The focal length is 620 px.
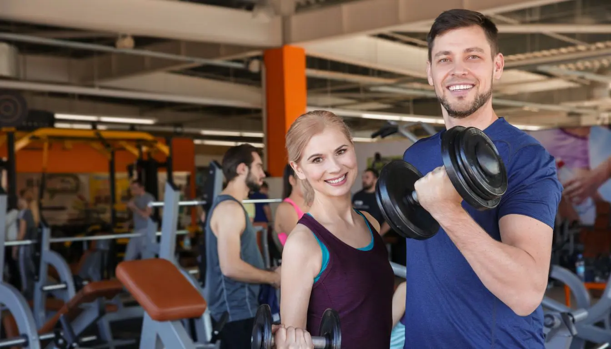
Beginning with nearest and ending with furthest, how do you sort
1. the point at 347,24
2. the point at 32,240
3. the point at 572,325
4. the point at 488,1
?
the point at 572,325, the point at 32,240, the point at 488,1, the point at 347,24

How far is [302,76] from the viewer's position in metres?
8.53

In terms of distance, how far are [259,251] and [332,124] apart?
1.64 metres

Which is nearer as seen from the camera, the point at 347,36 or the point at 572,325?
the point at 572,325

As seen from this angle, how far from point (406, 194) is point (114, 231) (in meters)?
9.18

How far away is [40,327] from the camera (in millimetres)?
5020

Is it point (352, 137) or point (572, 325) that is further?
point (572, 325)

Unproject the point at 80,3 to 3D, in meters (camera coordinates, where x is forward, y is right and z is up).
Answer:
(6.56, -2.39, 1.81)

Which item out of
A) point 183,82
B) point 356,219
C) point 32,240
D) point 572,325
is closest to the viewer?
point 356,219

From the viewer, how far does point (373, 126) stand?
9570mm

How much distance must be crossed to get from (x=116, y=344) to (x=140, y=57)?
18.8ft

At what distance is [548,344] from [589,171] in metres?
5.55

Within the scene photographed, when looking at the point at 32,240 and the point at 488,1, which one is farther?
the point at 488,1

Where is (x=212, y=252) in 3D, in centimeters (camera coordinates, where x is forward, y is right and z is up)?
(308, -46, -39)

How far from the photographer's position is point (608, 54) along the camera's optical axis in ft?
24.2

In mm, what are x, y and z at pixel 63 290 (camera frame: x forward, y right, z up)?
(5359, -2098, -1009)

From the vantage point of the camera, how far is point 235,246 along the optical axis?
288 cm

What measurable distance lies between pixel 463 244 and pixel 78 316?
441 centimetres

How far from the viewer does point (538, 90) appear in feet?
27.7

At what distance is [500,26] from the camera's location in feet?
24.8

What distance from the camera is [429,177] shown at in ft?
3.33

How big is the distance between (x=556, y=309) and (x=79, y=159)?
887 centimetres

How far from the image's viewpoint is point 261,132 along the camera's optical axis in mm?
9242
